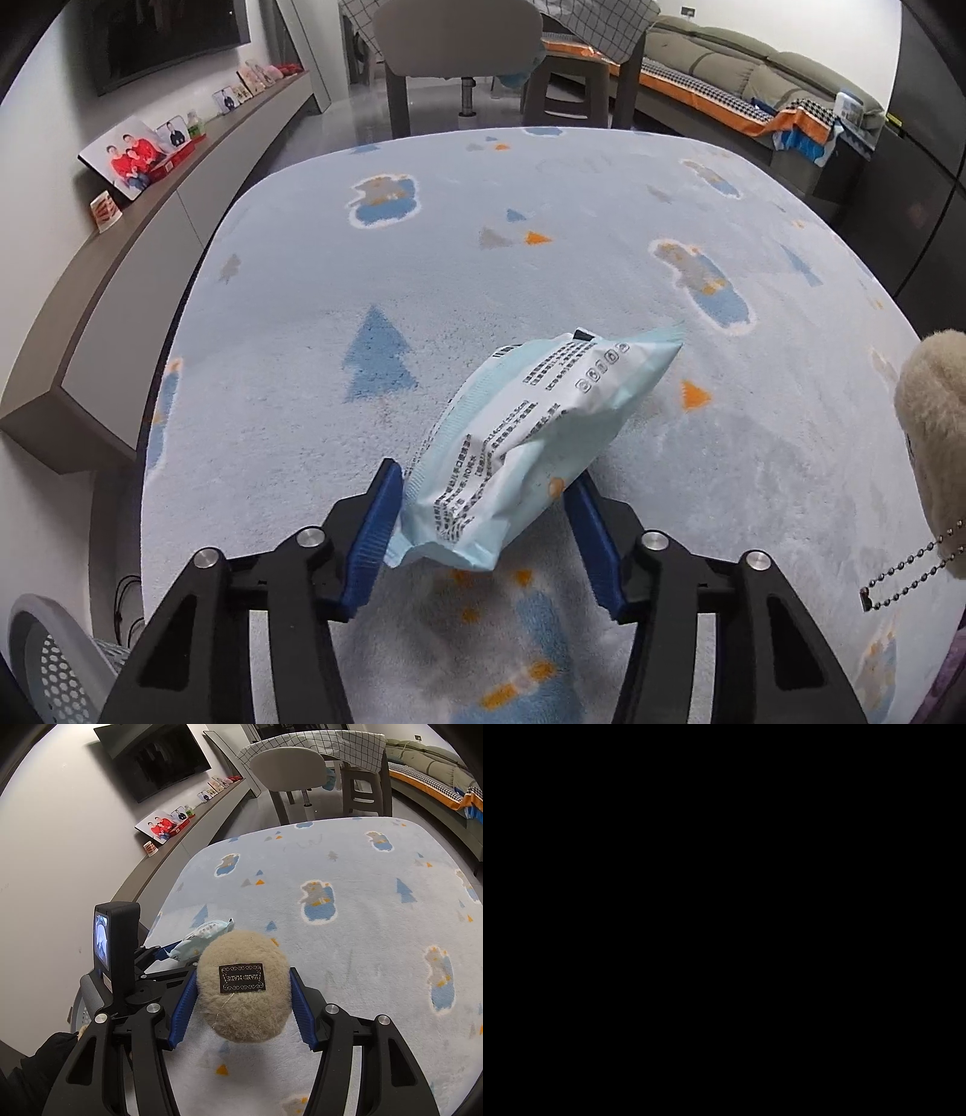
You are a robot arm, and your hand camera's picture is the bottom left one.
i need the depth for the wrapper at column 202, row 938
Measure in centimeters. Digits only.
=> 23.4
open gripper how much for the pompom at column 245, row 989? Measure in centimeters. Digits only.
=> 5.5
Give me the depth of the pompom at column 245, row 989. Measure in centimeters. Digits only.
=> 10.1
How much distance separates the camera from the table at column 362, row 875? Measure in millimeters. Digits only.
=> 249
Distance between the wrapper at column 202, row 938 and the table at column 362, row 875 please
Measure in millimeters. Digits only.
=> 268
